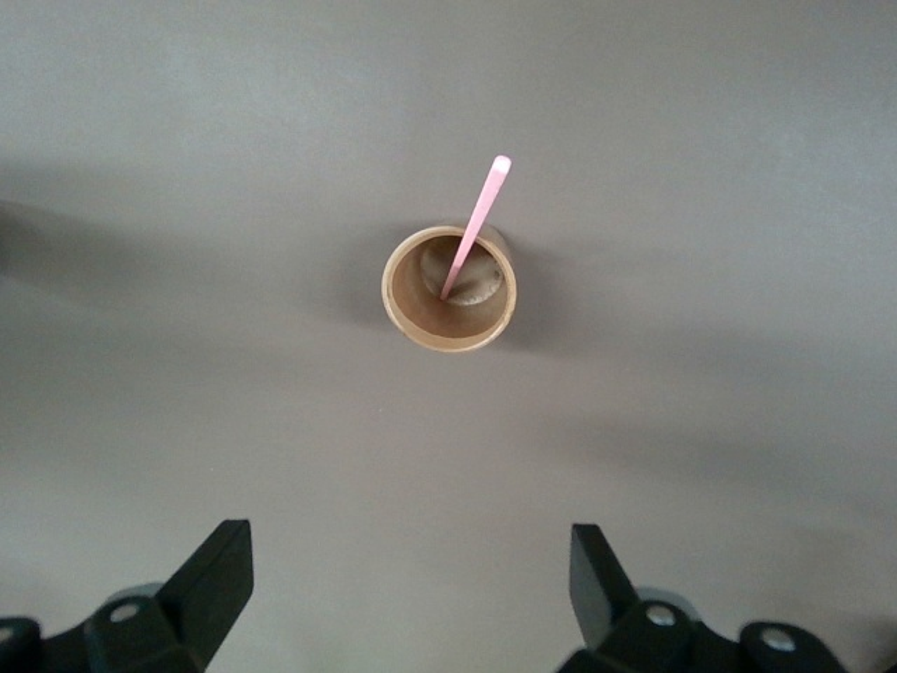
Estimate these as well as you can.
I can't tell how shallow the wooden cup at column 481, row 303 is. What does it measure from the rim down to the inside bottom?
11.5 cm.
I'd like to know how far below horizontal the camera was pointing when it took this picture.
74°.
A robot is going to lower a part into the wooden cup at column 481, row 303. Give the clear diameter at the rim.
7.4 cm.
